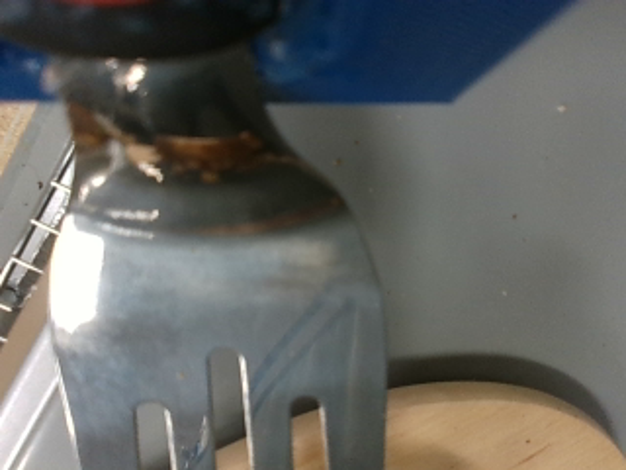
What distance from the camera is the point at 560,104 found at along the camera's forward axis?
13.7cm

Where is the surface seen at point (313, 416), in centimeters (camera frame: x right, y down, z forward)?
(-0.2, 4.2, 13.7)

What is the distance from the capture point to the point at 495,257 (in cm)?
14.7

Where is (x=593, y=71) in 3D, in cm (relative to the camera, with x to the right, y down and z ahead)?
(6.1, -3.6, 13.6)

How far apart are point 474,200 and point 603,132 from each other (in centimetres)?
3.4

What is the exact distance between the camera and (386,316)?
145 mm

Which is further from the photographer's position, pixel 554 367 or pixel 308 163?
pixel 554 367

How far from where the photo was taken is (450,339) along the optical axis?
152mm

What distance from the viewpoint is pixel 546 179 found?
0.14 m

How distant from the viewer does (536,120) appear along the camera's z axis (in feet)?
0.45

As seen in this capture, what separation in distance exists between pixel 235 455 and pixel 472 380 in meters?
0.06

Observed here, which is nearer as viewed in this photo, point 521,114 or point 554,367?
point 521,114

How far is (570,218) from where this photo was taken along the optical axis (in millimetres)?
147

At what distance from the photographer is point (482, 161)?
0.14 meters

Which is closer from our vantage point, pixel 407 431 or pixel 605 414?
pixel 407 431

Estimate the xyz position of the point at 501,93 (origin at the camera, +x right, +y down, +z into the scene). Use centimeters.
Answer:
(4.0, -3.1, 13.5)

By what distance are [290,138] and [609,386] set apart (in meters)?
0.11

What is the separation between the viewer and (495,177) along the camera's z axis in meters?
0.14

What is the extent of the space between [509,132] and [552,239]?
30 mm
